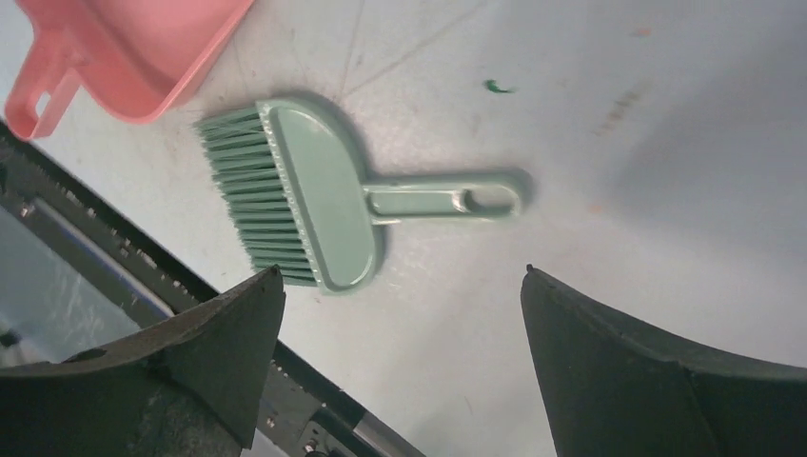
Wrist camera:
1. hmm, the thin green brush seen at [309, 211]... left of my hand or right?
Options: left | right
left
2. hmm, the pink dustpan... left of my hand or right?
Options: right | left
left
